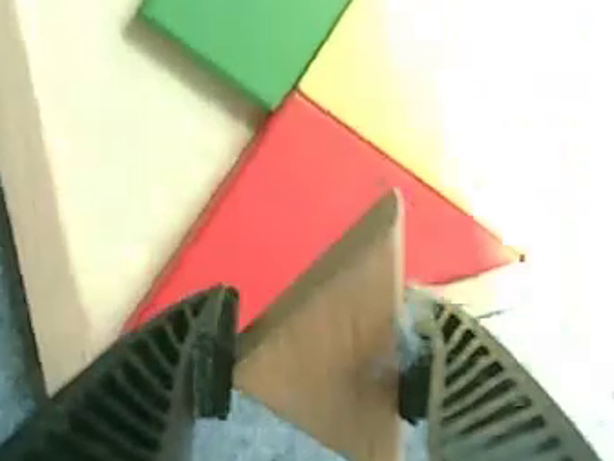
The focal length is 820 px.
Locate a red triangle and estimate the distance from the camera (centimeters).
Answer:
(298, 202), 17.9 centimeters

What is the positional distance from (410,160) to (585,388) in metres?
0.082

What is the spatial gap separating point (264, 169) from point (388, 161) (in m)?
0.028

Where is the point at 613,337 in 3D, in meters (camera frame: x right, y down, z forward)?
(0.080, 0.028, 0.217)

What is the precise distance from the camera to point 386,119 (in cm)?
18.1

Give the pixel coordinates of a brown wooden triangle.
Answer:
(344, 288)

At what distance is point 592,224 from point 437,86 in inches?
2.31

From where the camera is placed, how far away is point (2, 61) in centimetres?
16.4

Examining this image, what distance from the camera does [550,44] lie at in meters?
0.198

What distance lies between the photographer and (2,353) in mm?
179

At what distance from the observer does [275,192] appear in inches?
6.98

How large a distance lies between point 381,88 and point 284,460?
90mm

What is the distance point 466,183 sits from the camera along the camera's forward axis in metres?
0.190

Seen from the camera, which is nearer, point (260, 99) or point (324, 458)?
point (260, 99)

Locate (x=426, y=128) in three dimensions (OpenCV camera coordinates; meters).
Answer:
(0.027, -0.023, 0.185)

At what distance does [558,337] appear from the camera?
0.213 m

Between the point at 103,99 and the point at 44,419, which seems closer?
the point at 44,419

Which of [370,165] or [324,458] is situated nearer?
[370,165]

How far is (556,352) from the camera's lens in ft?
0.701
